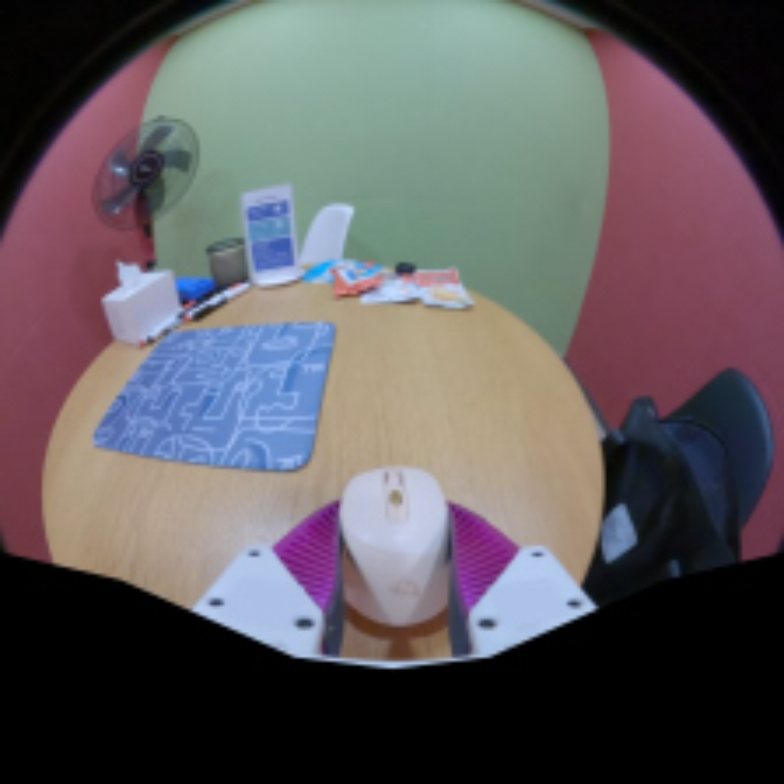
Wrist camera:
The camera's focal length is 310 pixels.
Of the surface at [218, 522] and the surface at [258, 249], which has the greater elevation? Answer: the surface at [258, 249]
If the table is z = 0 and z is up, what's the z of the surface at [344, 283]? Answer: around 2.1 centimeters
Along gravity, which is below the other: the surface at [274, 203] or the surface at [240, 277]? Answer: the surface at [240, 277]
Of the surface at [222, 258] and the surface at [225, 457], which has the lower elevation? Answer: the surface at [225, 457]
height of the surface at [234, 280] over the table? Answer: around 1.8 centimeters
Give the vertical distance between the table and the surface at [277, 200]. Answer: around 17.1 centimeters
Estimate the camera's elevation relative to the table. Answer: around 20.8 centimeters
